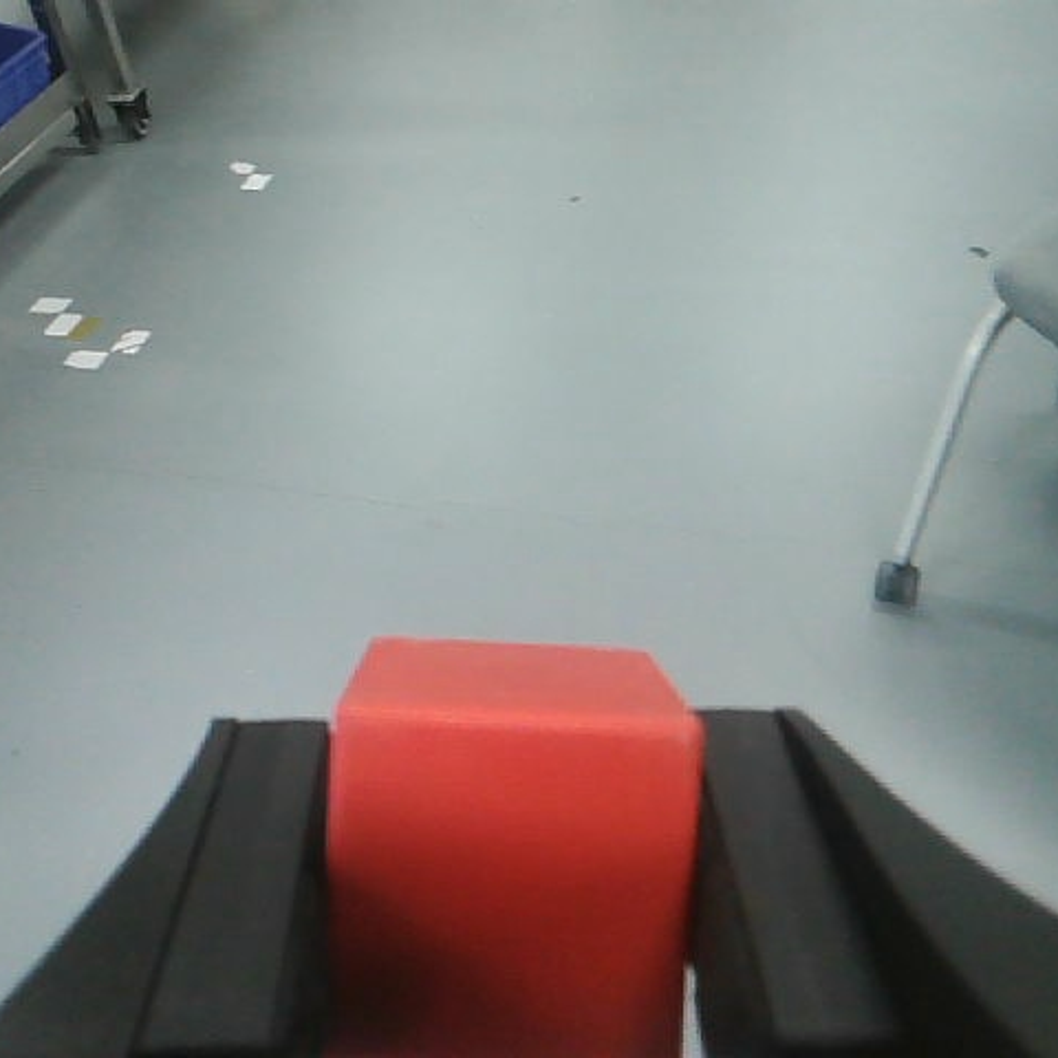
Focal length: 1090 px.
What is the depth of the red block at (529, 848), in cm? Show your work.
Actual span ≈ 3.2 cm
Opposite edges: (329, 848), (693, 848)
Apparent span = 693 - 329 = 364 px
Depth = focal length × actual span / apparent span = 1090 × 3.2 / 364 = 9.6 cm
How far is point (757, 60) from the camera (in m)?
2.404
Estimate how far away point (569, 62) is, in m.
2.531
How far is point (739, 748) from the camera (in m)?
0.102
